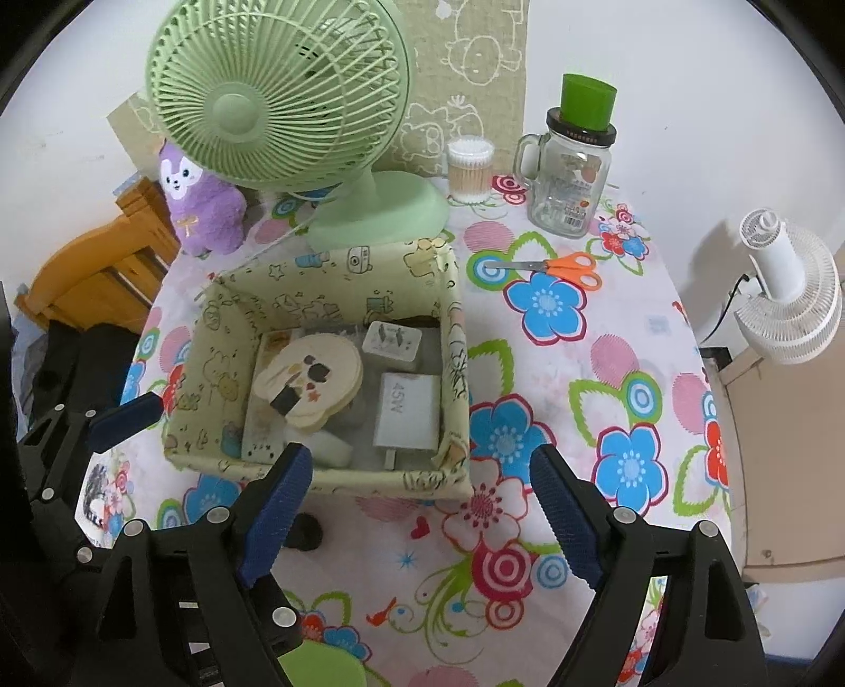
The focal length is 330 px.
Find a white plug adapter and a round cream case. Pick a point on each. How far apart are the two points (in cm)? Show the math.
White plug adapter: pixel (391, 340), depth ≈ 23.2 cm
Round cream case: pixel (312, 377), depth ≈ 21.6 cm
Offset across the image ≈ 6.0 cm
Depth offset = 23.2 - 21.6 = 1.6 cm
Straight-line distance = sqrt(offset across the image^2 + depth offset^2) = sqrt(6.0^2 + 1.6^2) = 6.2 cm
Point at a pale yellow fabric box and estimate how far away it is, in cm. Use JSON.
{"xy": [337, 275], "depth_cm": 22.5}
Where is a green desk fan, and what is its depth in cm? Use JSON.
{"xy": [274, 100], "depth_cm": 13.3}
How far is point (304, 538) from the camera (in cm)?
21.7
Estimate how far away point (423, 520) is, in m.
0.22
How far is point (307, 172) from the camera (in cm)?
20.5
